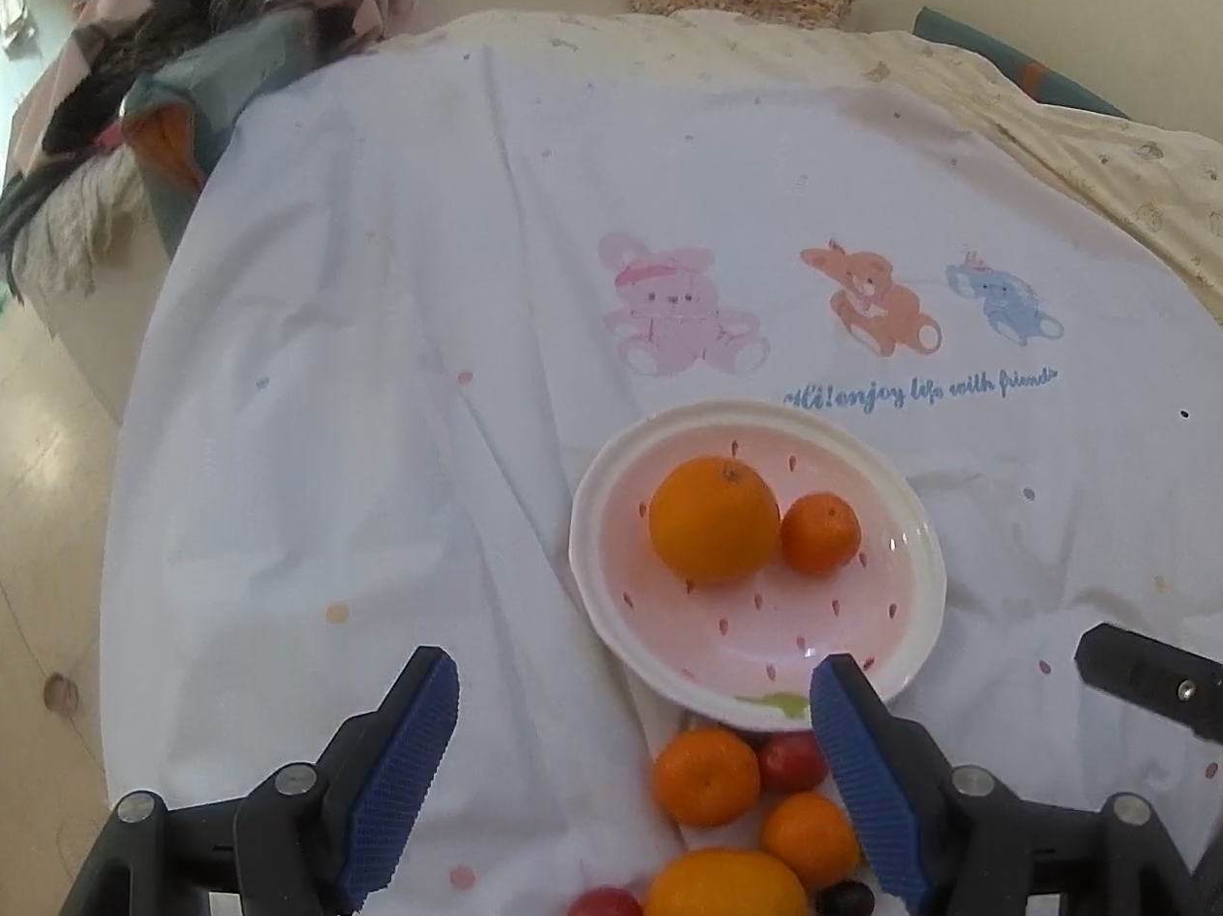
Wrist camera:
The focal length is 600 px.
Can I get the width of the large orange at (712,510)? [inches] Something like 2.5 inches.
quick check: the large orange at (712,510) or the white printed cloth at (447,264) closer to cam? The large orange, I think.
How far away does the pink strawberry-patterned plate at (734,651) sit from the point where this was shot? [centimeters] Its depth is about 28.1 centimeters.
